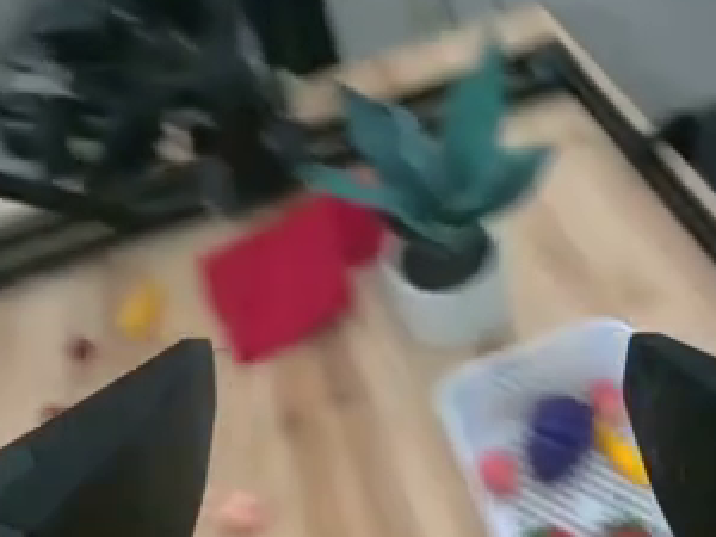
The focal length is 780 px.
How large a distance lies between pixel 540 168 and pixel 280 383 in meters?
0.298

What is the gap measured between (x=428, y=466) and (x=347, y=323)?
0.535 feet

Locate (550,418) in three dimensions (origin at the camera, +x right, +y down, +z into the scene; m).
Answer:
(0.141, 0.110, 0.577)

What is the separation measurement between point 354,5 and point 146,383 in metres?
2.734

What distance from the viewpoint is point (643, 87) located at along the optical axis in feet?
7.114

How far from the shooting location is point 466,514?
1.927ft

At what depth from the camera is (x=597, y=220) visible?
0.742 m

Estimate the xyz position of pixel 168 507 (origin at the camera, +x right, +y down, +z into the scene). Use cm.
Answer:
(-2.1, 2.7, 8.8)

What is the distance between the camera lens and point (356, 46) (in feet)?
8.182

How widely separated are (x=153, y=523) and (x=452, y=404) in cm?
49.0

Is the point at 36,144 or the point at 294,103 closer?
the point at 36,144

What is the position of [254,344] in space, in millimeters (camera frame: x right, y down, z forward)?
(-96, 70, 718)

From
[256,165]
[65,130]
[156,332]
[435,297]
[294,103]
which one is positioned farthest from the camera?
[294,103]

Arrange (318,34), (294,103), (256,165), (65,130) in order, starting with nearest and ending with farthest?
(65,130) < (256,165) < (294,103) < (318,34)

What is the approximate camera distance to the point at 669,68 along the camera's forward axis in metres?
2.199

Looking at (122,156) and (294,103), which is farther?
(294,103)

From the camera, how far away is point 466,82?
0.603m

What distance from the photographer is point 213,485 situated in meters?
0.645

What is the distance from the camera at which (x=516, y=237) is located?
0.750 meters

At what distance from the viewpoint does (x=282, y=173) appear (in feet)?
2.732

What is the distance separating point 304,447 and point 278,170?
31.3 cm

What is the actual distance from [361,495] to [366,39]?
211.7cm
